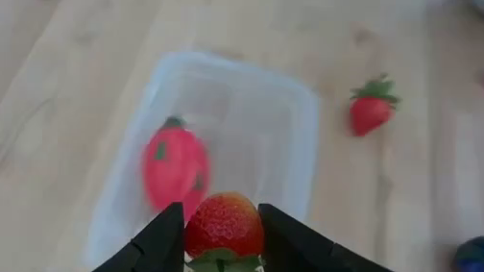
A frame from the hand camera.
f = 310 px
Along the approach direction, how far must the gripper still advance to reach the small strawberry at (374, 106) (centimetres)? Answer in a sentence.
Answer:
To be level with the small strawberry at (374, 106), the gripper must still advance 16.5 centimetres.
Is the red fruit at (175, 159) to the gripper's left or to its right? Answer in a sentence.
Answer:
To bring the tool in line with the red fruit at (175, 159), nudge it left.
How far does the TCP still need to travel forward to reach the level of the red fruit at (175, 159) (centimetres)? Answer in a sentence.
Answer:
The remaining forward travel before the fingers are even with the red fruit at (175, 159) is 9.5 centimetres.
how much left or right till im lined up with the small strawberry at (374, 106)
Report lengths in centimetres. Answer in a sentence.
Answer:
Laterally, the small strawberry at (374, 106) lies away from the gripper tips by 13.7 centimetres right.
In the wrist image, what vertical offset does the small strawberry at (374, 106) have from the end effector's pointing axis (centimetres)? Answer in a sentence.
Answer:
The up/down offset of the small strawberry at (374, 106) from the tool axis, in the gripper's frame, is 1.4 centimetres up.
